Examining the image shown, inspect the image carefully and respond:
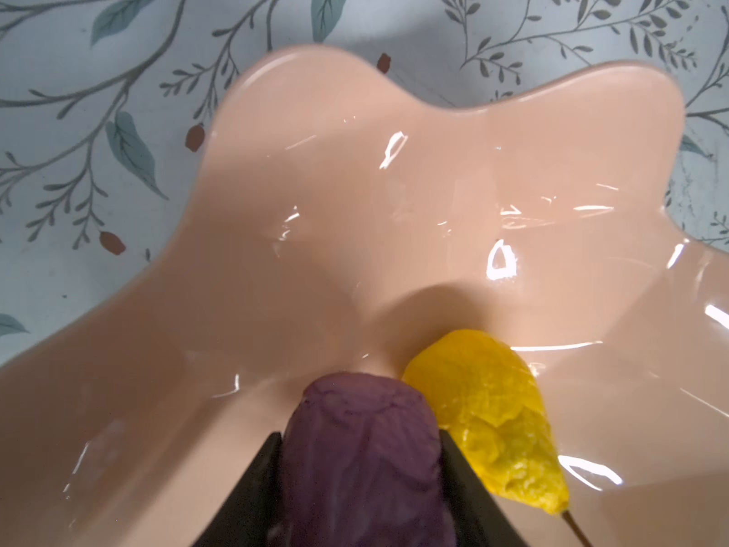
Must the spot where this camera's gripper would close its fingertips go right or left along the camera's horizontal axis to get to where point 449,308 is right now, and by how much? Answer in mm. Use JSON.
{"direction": "right", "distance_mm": 39}

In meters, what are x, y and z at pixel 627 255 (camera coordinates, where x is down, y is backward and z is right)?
(-0.006, -0.113, 0.094)

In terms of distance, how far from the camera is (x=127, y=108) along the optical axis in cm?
11.5

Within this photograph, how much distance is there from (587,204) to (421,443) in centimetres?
8.9

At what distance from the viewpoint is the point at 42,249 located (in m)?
0.112

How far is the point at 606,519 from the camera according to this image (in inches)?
5.51

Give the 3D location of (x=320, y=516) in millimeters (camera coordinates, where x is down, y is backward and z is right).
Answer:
(47, -63, -9)

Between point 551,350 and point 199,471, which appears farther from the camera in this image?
point 551,350

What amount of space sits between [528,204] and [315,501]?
10.2cm

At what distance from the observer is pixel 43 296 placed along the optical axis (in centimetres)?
11.3

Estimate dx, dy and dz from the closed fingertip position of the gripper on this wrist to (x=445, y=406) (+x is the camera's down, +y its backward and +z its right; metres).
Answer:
(-0.009, -0.011, 0.031)

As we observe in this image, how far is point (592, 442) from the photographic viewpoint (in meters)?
0.140

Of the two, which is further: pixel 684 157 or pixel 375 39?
pixel 684 157

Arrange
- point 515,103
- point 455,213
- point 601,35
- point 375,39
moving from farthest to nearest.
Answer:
1. point 601,35
2. point 375,39
3. point 455,213
4. point 515,103

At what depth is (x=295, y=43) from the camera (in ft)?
0.412

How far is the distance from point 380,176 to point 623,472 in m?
0.160

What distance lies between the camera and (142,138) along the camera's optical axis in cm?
11.7

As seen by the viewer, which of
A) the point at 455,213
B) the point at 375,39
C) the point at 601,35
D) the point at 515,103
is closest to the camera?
the point at 515,103

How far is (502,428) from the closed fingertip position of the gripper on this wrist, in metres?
0.049

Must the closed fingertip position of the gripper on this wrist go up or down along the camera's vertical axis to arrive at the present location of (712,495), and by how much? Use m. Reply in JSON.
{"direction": "down", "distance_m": 0.030}

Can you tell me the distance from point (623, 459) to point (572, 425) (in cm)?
2.2

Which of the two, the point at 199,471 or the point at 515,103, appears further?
the point at 199,471

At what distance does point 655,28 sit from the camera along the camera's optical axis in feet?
0.534

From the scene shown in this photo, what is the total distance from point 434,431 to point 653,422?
115 millimetres

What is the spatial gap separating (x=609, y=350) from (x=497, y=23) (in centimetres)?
14.6

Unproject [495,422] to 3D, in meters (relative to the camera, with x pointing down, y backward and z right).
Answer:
(0.046, -0.103, 0.043)

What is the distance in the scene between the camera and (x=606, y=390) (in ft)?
0.448
